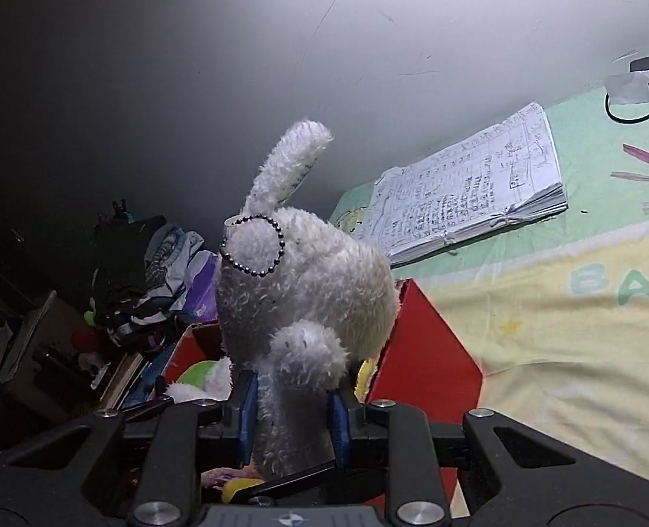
> camera to point (x=41, y=117) distance pls
Approx. 948 mm
> What distance is point (x=470, y=51) from the camera at?
Approx. 534 mm
> What's the distance to point (x=119, y=193) from the camera position?
Approx. 1076 mm
> I want to know how far point (x=74, y=181) is from the camera.
Approx. 1111 mm
> point (x=622, y=448) vs point (x=554, y=386), which is further away
Point (x=554, y=386)
